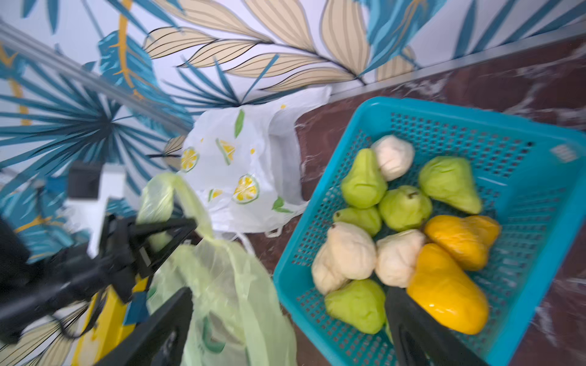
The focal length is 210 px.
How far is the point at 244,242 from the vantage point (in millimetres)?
492

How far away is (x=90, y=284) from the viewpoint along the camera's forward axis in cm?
22.6

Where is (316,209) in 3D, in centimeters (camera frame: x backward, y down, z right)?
(-35.3, 4.6, 4.9)

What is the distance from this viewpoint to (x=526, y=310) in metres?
0.20

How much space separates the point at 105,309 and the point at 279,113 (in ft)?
1.96

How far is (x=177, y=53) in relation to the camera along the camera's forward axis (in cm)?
49.1

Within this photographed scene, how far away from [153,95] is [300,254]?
0.66m

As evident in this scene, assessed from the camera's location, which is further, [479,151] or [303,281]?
[303,281]

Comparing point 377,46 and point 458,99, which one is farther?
point 377,46

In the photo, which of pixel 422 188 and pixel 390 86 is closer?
pixel 422 188

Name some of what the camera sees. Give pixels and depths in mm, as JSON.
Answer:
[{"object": "teal perforated basket", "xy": [475, 139], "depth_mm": 280}]

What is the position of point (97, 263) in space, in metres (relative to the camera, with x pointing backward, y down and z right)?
(-0.227, 0.085, -0.210)

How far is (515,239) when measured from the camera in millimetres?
248

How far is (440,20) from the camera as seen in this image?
0.35 m

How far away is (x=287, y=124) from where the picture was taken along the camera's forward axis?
531 millimetres

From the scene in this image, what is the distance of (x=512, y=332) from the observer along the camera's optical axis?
198 mm

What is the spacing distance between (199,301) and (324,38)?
479mm

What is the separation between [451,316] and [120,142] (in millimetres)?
866
